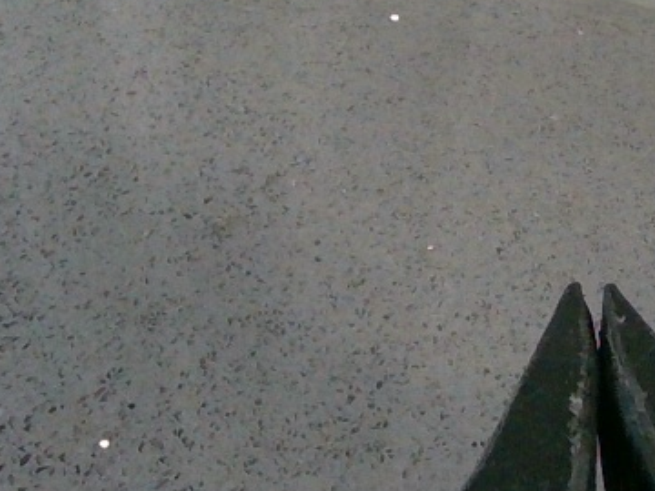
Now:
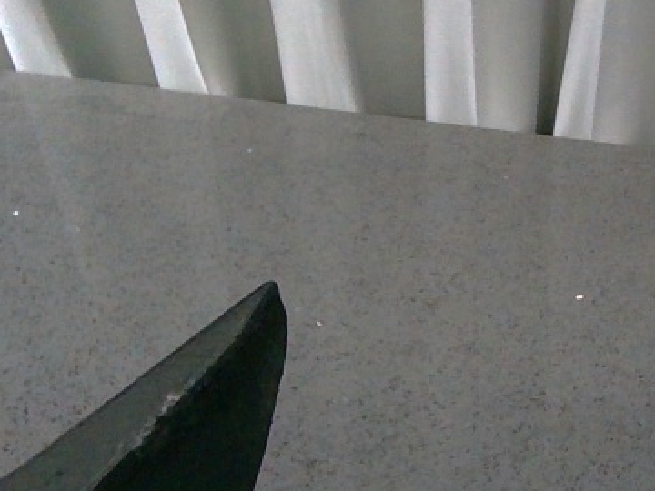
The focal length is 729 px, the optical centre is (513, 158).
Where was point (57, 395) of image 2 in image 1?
out of view
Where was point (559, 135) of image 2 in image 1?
out of view
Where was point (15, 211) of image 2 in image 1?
out of view
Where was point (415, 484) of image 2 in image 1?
out of view
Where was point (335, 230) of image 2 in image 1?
[85, 70]
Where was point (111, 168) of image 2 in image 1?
out of view
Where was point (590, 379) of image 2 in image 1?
[473, 403]
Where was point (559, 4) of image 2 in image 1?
out of view
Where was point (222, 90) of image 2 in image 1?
out of view
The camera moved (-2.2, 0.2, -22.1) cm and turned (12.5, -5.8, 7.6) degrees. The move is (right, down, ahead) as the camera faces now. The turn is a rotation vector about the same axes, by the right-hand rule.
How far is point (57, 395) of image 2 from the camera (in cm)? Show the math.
Same point in image 1: out of view, so can't triangulate
Depth by eye ≈ 42.0 cm
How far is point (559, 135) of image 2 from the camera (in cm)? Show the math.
Same point in image 1: out of view, so can't triangulate
Depth by eye ≈ 70.8 cm
